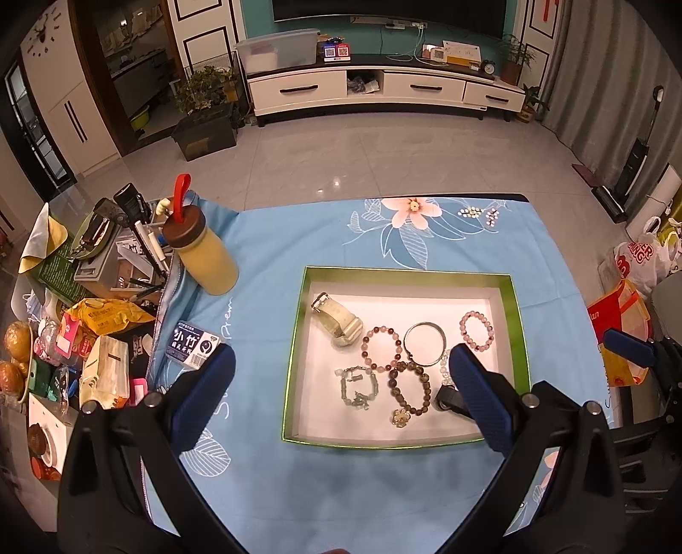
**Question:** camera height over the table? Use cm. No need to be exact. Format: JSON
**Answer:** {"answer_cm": 34}

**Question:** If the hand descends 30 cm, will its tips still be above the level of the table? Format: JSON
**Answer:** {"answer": false}

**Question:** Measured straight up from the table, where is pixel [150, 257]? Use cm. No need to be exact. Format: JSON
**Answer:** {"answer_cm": 8}

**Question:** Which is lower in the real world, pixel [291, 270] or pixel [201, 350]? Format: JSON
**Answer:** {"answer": "pixel [291, 270]"}

